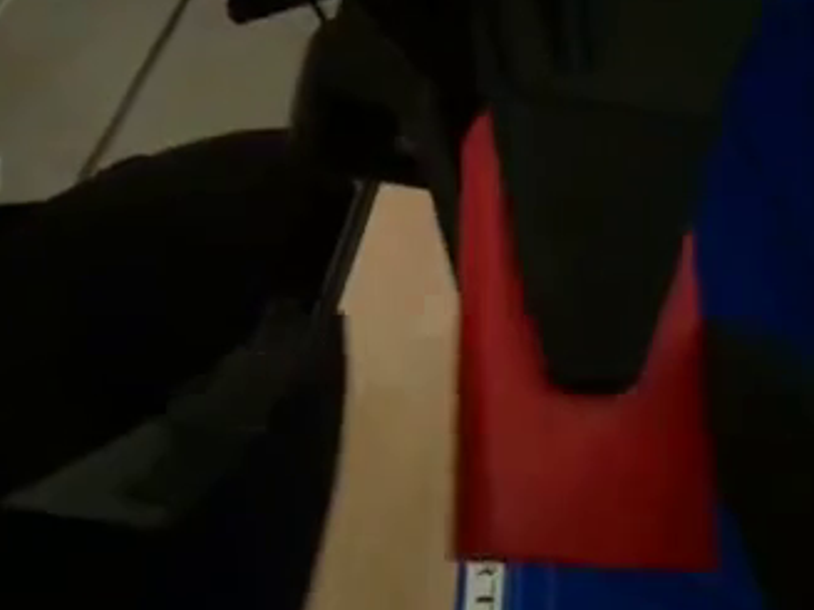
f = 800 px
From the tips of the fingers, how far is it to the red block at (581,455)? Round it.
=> 2 cm
